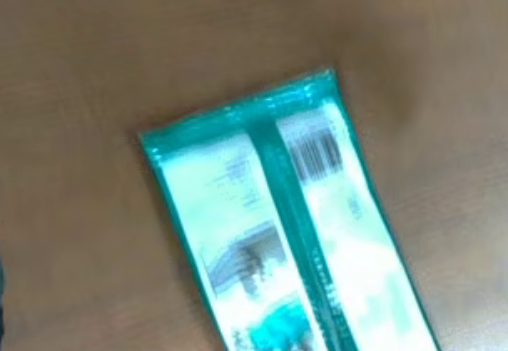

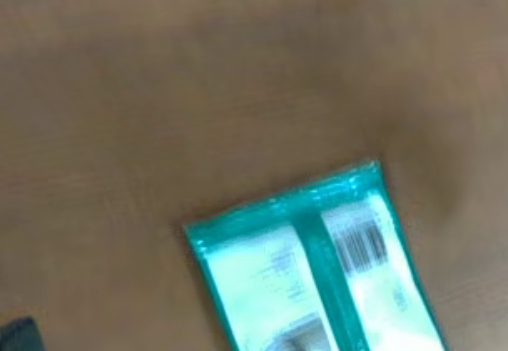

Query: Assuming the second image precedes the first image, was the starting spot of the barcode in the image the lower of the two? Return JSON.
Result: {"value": "yes"}
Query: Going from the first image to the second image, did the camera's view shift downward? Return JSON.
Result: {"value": "no"}
